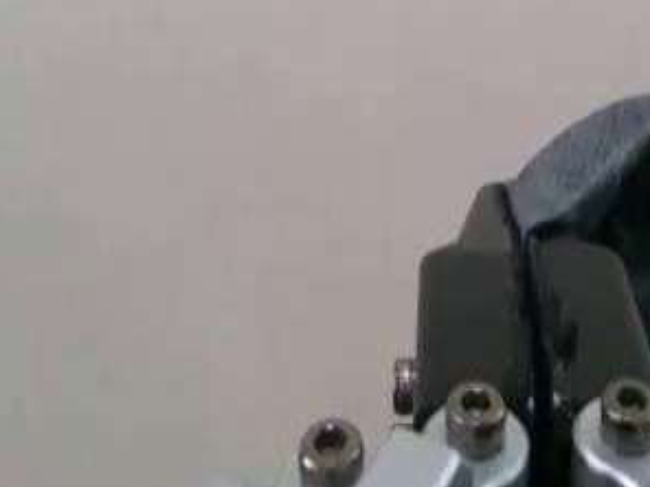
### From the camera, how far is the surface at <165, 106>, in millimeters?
361 mm.

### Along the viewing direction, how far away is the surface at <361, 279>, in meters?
0.372 m.

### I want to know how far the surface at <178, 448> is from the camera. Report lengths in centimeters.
36.6 cm.

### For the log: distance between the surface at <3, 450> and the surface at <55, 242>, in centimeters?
7.6 cm.

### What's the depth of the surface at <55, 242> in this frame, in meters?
0.358 m.

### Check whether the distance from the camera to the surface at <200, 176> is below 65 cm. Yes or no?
Yes.

